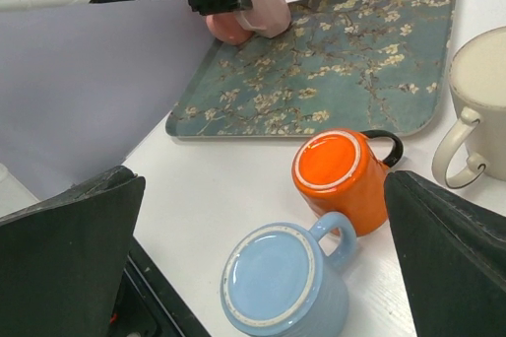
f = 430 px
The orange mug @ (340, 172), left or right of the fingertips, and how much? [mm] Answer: right 70 mm
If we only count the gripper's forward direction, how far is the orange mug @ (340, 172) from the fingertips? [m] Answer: 0.144 m
